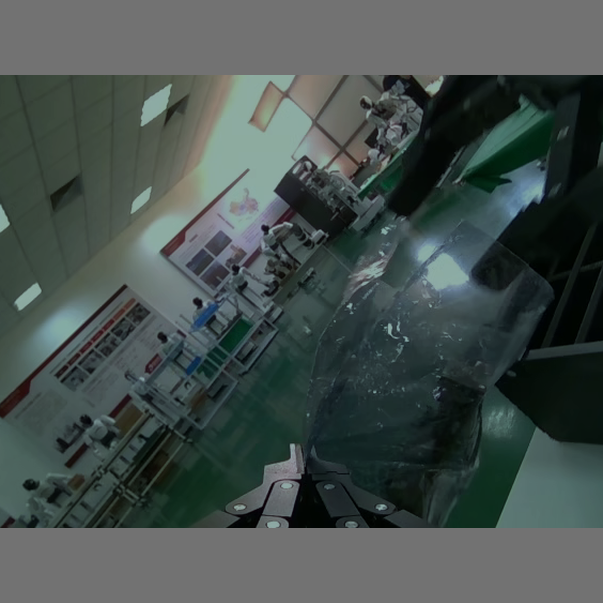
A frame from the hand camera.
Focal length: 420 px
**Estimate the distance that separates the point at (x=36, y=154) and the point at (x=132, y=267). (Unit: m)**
approx. 3.52 m

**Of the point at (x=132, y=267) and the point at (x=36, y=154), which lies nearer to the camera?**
the point at (x=36, y=154)

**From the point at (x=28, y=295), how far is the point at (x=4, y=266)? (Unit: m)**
approx. 1.39 m

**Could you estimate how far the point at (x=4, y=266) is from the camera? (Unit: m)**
approx. 5.52 m

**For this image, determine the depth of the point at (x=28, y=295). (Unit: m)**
approx. 6.76 m

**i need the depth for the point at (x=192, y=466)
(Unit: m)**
approx. 5.18 m

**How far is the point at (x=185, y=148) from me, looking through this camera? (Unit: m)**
approx. 8.12 m

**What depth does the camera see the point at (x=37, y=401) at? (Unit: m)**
approx. 6.84 m

